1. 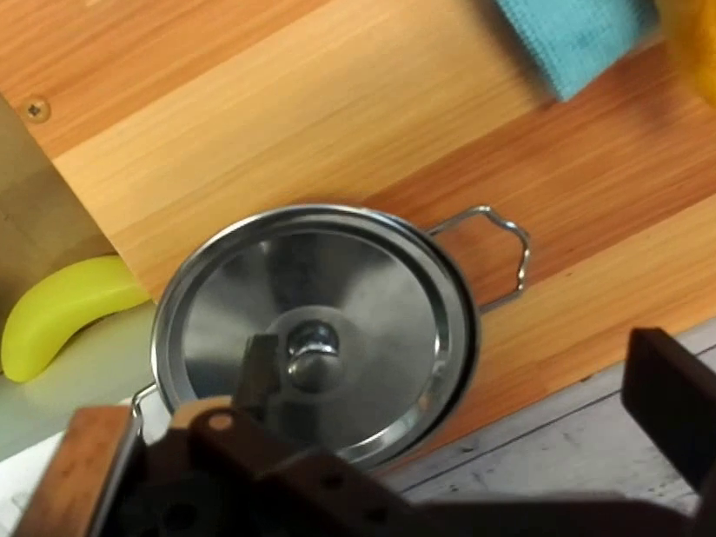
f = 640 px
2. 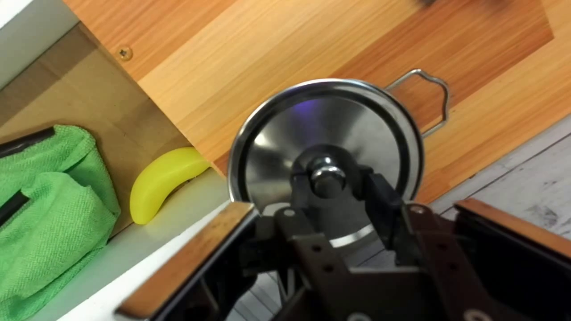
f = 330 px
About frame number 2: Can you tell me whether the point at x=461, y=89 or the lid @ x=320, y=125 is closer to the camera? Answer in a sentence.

Between the lid @ x=320, y=125 and the point at x=461, y=89, the nearer to the camera turns out to be the lid @ x=320, y=125.

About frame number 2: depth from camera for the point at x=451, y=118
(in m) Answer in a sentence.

The point at x=451, y=118 lies at roughly 0.196 m from the camera.

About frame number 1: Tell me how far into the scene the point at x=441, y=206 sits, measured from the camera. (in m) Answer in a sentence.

Seen from the camera, the point at x=441, y=206 lies at a depth of 0.220 m.

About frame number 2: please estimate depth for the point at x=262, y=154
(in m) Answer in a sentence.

Measured from the camera, the point at x=262, y=154 is 0.170 m away.

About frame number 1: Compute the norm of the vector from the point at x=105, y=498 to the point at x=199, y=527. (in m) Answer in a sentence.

The point at x=105, y=498 and the point at x=199, y=527 are 0.020 m apart.

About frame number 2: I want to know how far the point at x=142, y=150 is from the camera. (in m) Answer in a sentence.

The camera sees the point at x=142, y=150 at a depth of 0.290 m.

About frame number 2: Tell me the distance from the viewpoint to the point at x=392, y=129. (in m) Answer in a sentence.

Measured from the camera, the point at x=392, y=129 is 0.169 m away.

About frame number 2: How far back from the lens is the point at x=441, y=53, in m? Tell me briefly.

The camera depth at the point at x=441, y=53 is 0.182 m.

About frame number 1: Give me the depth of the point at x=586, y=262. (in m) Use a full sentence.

The distance between the camera and the point at x=586, y=262 comes out to 0.235 m.

